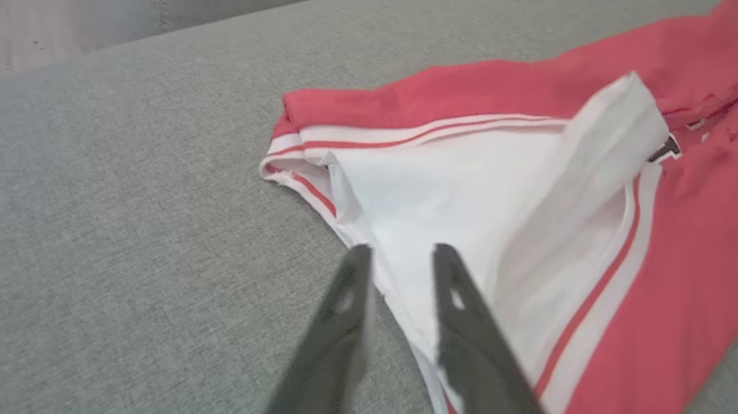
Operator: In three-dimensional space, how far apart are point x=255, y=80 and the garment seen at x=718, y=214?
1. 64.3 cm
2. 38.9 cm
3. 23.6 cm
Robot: 3
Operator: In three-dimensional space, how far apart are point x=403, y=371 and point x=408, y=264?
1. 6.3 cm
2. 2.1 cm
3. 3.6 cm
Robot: 3
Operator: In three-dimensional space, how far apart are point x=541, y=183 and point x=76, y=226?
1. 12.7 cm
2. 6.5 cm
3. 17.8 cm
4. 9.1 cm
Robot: 3
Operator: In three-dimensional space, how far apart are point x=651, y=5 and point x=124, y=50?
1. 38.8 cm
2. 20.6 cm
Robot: 1
